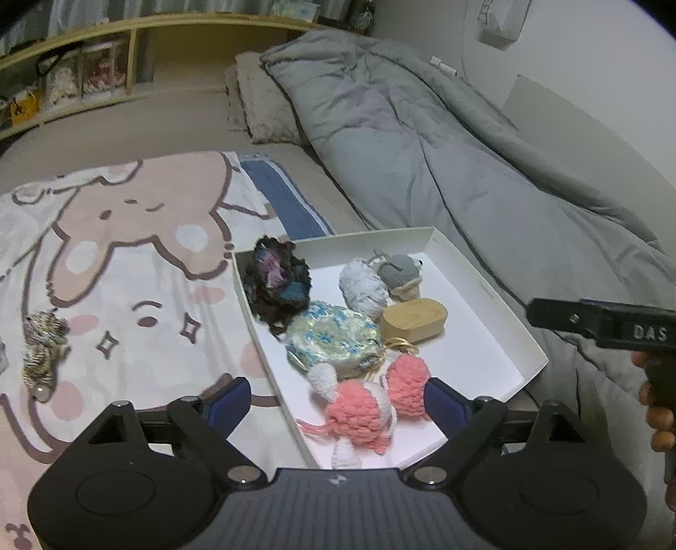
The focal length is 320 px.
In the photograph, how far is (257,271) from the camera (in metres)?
0.320

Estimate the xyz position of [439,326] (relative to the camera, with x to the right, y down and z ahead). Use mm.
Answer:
(125, 23, 370)

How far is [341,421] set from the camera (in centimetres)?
24.6

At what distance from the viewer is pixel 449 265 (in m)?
0.462

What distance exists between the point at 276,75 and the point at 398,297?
2.228 ft

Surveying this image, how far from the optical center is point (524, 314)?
37.4 cm

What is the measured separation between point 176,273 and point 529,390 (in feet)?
1.594

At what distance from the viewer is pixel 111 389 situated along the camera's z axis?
0.239 metres

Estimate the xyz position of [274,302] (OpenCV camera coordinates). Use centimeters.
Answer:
(-6.4, -0.6, 32.1)

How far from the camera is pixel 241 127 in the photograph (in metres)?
0.726

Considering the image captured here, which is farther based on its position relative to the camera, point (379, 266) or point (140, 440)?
point (379, 266)

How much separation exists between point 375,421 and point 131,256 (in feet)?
1.174

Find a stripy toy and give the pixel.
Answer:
[42,347]

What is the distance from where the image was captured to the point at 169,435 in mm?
84

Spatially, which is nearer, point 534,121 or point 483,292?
point 483,292

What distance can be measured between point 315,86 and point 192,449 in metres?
0.782

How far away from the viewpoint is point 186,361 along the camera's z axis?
287 millimetres

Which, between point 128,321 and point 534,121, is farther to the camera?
point 534,121
